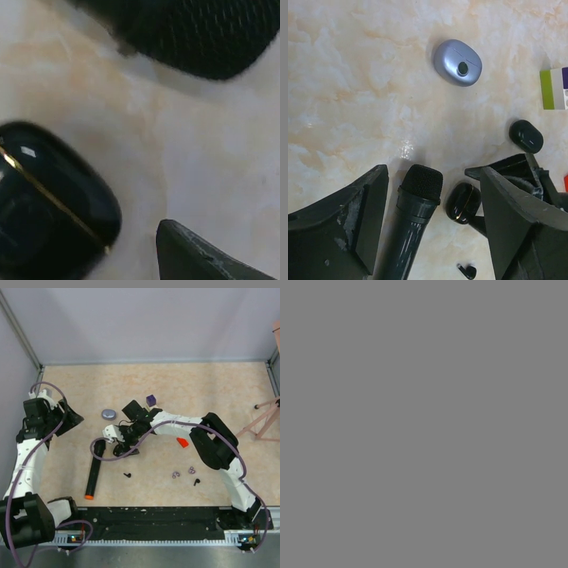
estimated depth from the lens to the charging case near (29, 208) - 12.7 centimetres
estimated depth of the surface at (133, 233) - 15.9 centimetres
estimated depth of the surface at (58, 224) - 12.9 centimetres
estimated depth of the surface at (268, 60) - 17.5 centimetres
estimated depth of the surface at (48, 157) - 13.2 centimetres
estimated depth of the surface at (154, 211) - 16.2 centimetres
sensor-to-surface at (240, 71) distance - 13.8 centimetres
